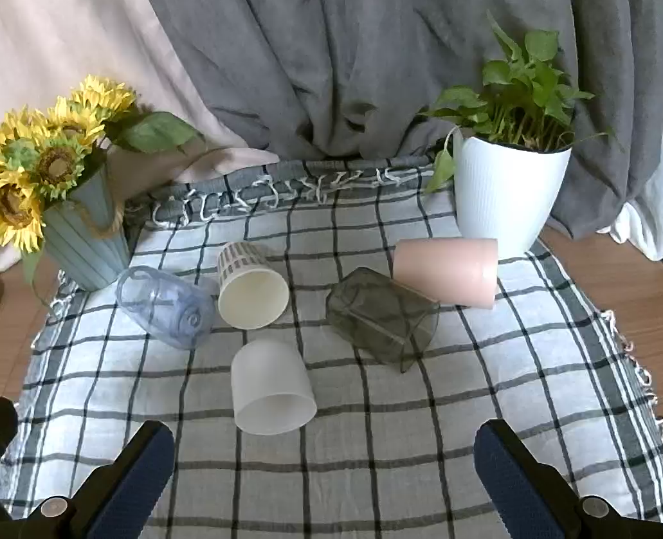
Which is the more distant of the sunflower vase at (86, 238) and the pink cup at (445, 270)? The sunflower vase.
Which is the more distant of the plaid paper cup at (249, 285) and the white cup at (270, 386)? The plaid paper cup.
Which is the more distant of the checked cloth at (317, 515) and the point at (276, 22)? The point at (276, 22).
Which is the more distant of the point at (74, 226) and the point at (445, 507)? The point at (74, 226).
Which is the more distant of the white plant pot at (507, 192) and the point at (492, 455)? The white plant pot at (507, 192).
Which is the more distant of the point at (316, 441) and the point at (125, 134)? The point at (125, 134).
Estimate how far from the lens the point at (71, 78) is. 438 millimetres.
